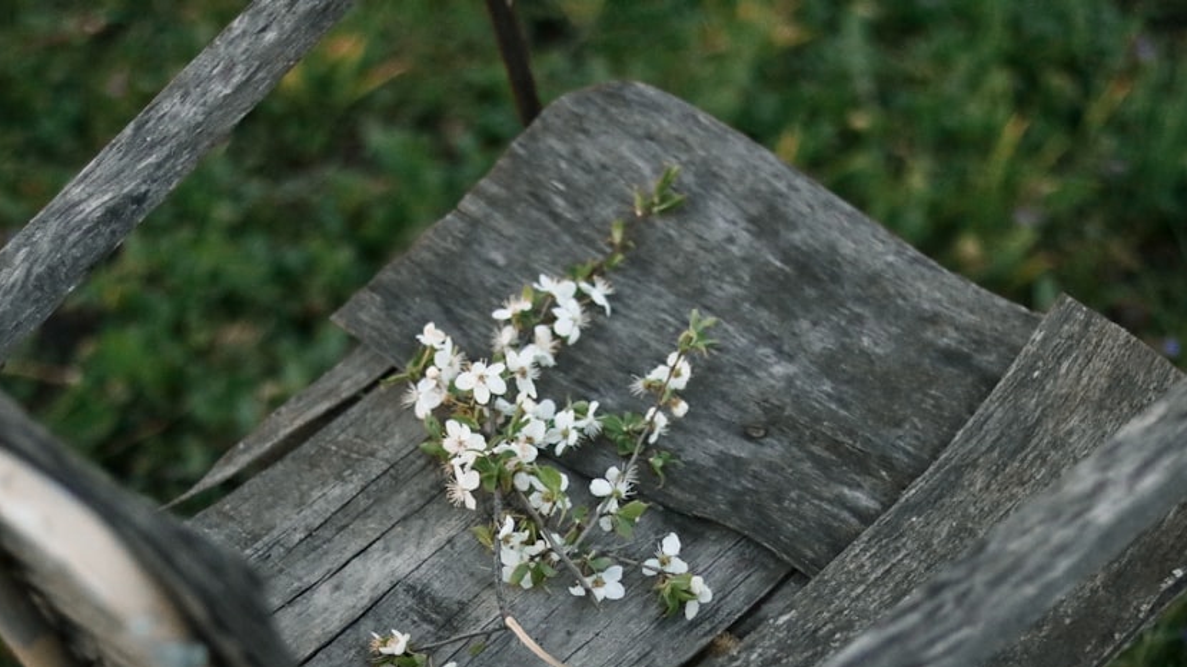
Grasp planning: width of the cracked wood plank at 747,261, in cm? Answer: roughly 18.6 cm
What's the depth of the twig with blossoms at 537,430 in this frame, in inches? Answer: roughly 46.1 in
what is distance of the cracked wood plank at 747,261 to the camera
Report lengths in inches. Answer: roughly 49.3 in
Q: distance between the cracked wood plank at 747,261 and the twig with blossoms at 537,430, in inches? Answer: roughly 6.5 in
